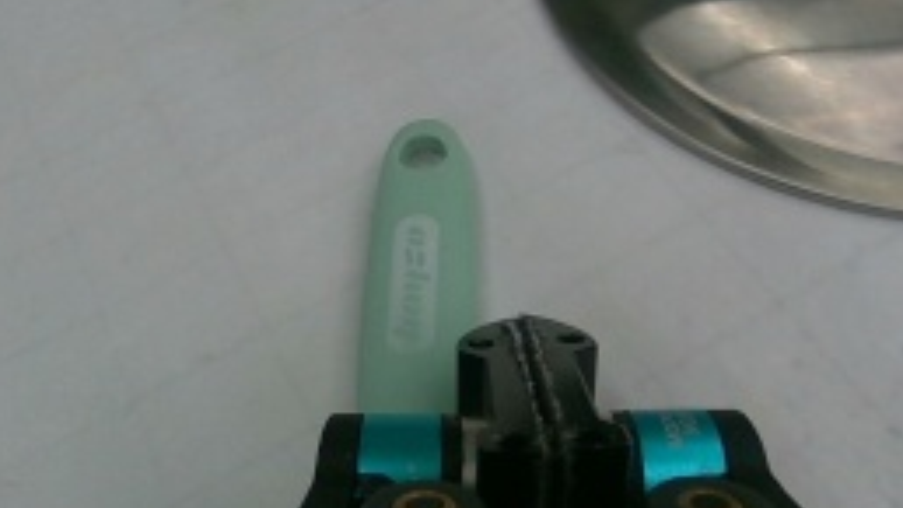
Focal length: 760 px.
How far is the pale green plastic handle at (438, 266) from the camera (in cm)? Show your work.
Real size: about 1.8 cm
Edge pixels: (369, 266), (481, 266)
Apparent size = 481 - 369 = 112 px
Distance from the camera = focal length * real size / apparent size = 760 * 1.8 / 112 = 12.2 cm
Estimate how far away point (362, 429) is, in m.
0.082
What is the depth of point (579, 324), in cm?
11.9
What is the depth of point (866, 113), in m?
0.126
